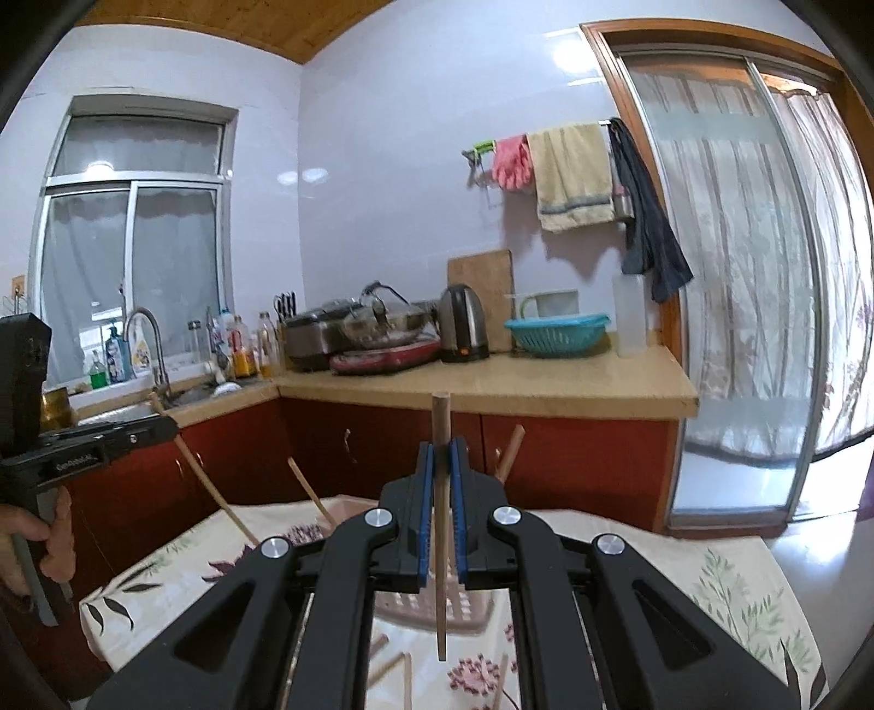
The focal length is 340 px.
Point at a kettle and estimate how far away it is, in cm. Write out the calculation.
Location: (459, 309)
Edges: (439, 324), (484, 321)
Apparent size = sqrt((484 - 439)^2 + (324 - 321)^2) = 45 px
Real size ≈ 13.6 cm
Depth = focal length * real size / apparent size = 340 * 13.6 / 45 = 102.8 cm
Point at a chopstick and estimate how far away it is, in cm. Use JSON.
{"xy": [183, 449], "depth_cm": 19.0}
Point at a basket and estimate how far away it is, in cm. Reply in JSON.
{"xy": [566, 336], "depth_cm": 81.5}
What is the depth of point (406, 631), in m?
0.30
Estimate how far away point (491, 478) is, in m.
0.10
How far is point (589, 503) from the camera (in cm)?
56.5
